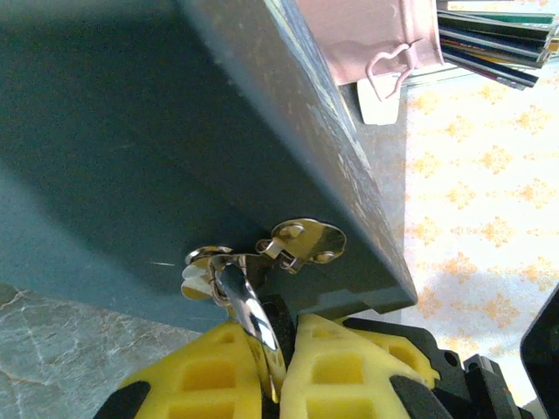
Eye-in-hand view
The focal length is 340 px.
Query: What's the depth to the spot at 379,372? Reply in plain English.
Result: The photo places the spot at 379,372 at a depth of 6.4 cm.
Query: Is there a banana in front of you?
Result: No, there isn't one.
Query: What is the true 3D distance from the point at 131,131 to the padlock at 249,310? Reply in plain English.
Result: From the point at 131,131 to the padlock at 249,310 it is 4.0 cm.
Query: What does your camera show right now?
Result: Your yellow gripper fingers are at a shiny curved metal loop beside the gold-coloured latch of a dark blue-grey box, with a pink item and a stack of thin, flat items near a patterned surface behind it.
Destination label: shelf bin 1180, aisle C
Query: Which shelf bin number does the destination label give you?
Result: The label gives shelf bin 1180.
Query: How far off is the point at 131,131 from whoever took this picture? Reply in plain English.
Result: The camera depth at the point at 131,131 is 5.0 cm.
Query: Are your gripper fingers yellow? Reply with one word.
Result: Yes
